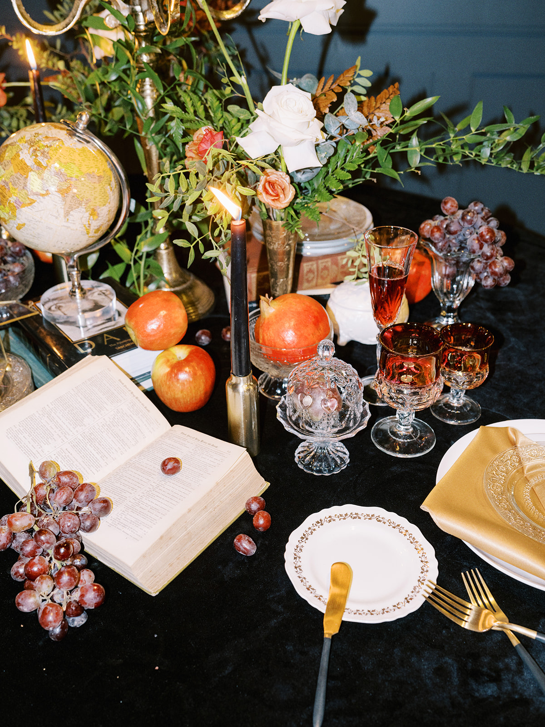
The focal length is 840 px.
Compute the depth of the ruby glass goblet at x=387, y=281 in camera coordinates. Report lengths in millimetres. 1024 millimetres
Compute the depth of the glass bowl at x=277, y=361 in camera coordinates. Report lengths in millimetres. 1035 millimetres
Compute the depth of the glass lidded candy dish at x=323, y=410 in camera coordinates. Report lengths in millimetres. 935 millimetres
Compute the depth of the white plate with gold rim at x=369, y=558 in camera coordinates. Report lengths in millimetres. 835 millimetres
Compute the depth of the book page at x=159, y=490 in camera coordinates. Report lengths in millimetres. 871 millimetres
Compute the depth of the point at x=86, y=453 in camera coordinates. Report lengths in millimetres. 918 millimetres
